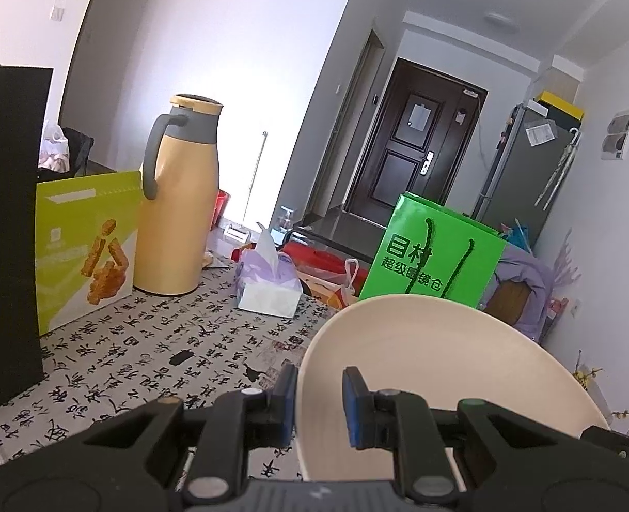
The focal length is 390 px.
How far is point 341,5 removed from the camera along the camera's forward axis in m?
2.499

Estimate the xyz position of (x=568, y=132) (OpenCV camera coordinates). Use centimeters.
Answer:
(212.0, -107.1, 260.6)

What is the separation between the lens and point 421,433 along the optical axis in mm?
75

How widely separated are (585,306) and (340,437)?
2.093 m

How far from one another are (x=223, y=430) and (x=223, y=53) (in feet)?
11.115

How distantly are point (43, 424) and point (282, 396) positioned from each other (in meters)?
0.377

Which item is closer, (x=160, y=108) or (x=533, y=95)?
(x=160, y=108)

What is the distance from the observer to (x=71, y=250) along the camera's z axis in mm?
433

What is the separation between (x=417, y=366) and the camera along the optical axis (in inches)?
8.22

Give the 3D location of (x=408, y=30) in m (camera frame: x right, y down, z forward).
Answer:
(1.247, -3.060, 4.465)

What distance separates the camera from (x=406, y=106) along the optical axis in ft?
15.806

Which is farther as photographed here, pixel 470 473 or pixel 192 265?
pixel 192 265

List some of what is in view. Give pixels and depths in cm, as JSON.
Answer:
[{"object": "green bag", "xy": [435, 256], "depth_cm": 56.3}, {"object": "yellow thermos", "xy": [179, 205], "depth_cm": 57.2}, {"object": "bench", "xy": [130, 344], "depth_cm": 48.3}, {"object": "yellow-green box", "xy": [84, 241], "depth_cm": 45.1}, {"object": "tissue pack", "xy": [270, 287], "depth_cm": 66.1}]

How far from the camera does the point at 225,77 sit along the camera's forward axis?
2928 mm

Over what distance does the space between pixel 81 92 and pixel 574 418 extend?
4711 mm

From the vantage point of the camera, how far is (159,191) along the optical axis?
554 mm

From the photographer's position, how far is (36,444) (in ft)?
0.922

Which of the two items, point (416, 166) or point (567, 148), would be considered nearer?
point (567, 148)
